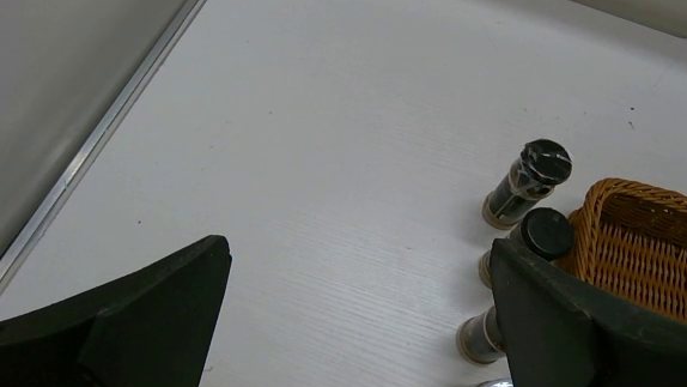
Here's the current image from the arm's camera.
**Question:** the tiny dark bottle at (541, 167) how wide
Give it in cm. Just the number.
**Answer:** 3.4

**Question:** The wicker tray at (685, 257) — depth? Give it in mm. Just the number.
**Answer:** 456

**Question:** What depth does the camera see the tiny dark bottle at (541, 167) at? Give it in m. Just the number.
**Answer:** 0.365

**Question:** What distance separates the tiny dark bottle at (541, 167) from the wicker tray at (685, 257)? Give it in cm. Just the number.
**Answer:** 21.3

